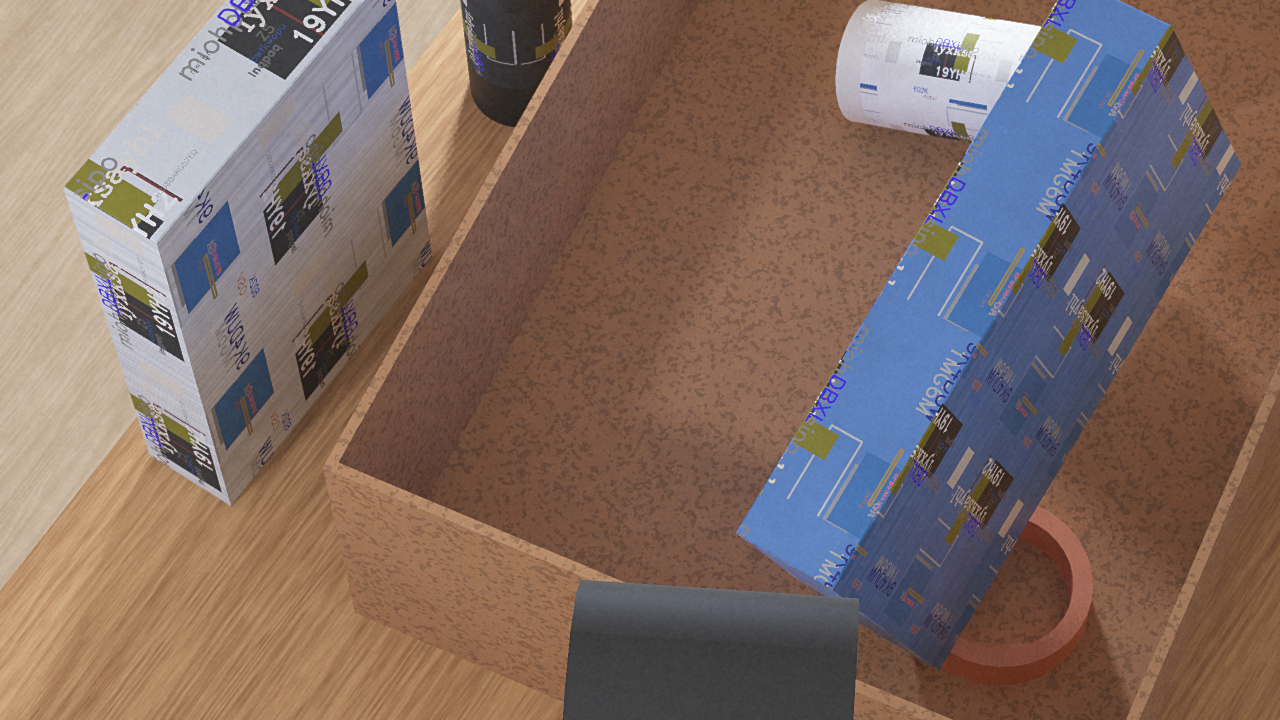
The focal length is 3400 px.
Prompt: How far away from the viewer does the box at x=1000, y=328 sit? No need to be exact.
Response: 1.6m

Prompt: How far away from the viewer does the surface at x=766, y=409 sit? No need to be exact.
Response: 1.8m

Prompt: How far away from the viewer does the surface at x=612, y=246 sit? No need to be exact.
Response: 1.9m

